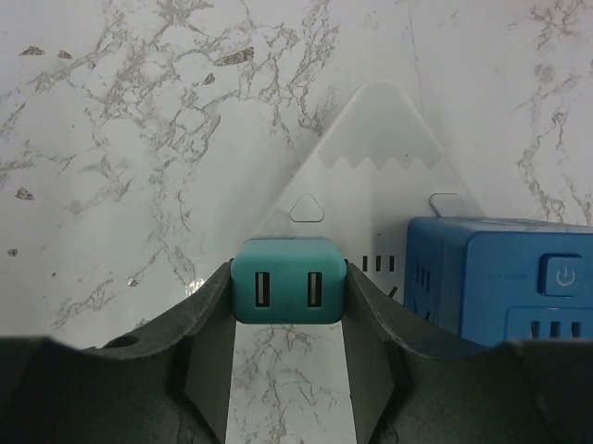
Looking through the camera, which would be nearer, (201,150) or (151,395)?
(151,395)

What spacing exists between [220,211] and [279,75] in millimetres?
92

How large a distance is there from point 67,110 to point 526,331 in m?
0.255

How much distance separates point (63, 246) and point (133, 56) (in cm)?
12.2

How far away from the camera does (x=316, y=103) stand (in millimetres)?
219

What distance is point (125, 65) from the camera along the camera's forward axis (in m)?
0.222

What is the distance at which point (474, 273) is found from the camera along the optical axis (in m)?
0.111

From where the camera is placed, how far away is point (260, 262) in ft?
0.409

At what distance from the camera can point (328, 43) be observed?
0.743 ft

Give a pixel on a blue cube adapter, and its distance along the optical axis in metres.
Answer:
[505,277], 0.110 metres

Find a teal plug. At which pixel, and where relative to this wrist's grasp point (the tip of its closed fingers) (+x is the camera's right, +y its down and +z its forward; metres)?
(288,280), offset (0.000, -0.001, -0.024)

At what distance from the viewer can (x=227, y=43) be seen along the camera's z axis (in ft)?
0.739

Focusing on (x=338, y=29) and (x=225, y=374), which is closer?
(x=225, y=374)

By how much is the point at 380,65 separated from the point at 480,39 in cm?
6.8

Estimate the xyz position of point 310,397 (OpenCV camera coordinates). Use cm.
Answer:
(0.8, 9.3, 19.2)

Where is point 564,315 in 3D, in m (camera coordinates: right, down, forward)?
(0.081, 0.028, 0.108)

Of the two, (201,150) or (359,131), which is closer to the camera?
(359,131)

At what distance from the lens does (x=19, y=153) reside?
0.211 m

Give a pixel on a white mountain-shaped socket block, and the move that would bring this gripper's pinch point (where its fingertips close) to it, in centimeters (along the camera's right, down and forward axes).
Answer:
(380, 176), offset (4.3, -4.3, 2.4)

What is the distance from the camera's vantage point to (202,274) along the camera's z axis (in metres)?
0.201
